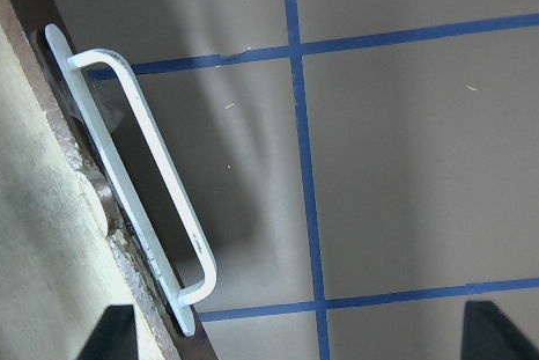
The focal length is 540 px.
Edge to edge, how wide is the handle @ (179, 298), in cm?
I'd estimate 3.6 cm.

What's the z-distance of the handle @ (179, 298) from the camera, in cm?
Depth: 33.8 cm.

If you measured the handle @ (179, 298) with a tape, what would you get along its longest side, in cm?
Around 16.3 cm long.

